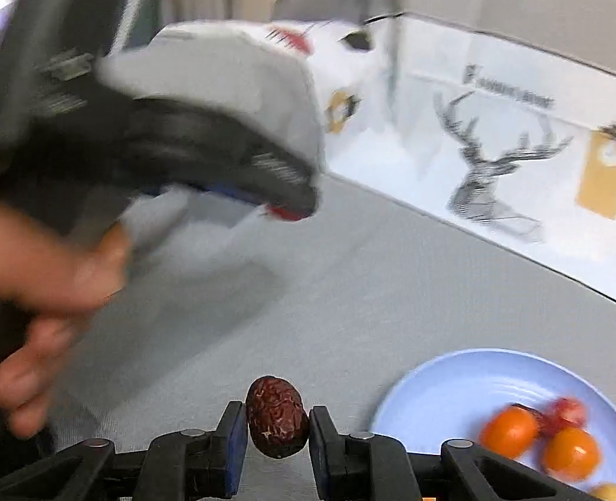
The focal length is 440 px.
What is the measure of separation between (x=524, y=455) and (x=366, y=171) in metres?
0.40

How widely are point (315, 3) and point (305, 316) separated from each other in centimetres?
63.8

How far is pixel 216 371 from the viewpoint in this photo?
27.9cm

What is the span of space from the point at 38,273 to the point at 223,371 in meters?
0.19

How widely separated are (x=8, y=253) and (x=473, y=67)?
1.952 ft

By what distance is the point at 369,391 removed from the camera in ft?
0.91

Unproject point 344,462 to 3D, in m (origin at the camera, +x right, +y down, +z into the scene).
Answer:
(0.009, 0.047, 0.091)

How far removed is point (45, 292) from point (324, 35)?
562mm

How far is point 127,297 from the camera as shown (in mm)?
334

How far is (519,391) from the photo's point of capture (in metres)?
0.27

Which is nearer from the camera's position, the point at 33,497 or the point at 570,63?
the point at 33,497

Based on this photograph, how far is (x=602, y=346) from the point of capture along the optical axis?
327mm

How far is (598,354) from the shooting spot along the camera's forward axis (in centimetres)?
31.9

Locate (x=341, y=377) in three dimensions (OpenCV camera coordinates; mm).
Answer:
(23, 83, 285)

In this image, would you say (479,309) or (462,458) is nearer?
(462,458)

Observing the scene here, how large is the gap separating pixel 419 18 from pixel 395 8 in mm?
46

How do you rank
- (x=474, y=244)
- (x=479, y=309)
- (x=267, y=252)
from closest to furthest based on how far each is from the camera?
1. (x=479, y=309)
2. (x=267, y=252)
3. (x=474, y=244)

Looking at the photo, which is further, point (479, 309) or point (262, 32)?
point (262, 32)

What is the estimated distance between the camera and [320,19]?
0.73m

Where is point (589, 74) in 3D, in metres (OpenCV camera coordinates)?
(0.370, -0.245, 0.466)

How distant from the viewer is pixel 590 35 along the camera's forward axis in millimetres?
454

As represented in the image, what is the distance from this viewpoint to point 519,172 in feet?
1.69

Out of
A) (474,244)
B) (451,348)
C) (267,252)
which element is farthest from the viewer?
(474,244)
